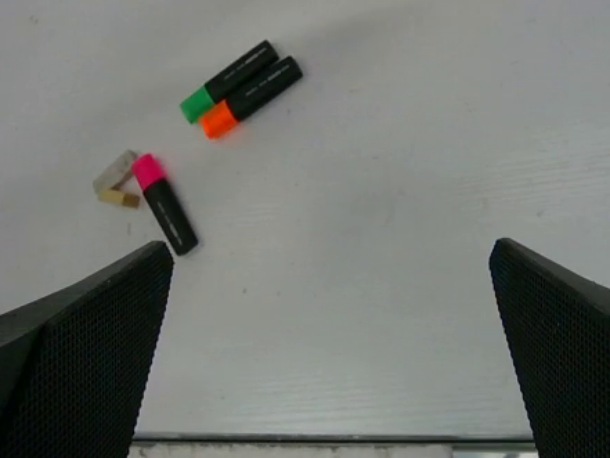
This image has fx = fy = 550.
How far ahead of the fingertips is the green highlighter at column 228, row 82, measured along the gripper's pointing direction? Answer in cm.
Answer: roughly 30.6 centimeters
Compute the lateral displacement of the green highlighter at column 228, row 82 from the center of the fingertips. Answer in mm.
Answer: left: 97 millimeters
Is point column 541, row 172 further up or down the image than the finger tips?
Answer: up
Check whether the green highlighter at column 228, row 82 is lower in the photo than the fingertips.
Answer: no
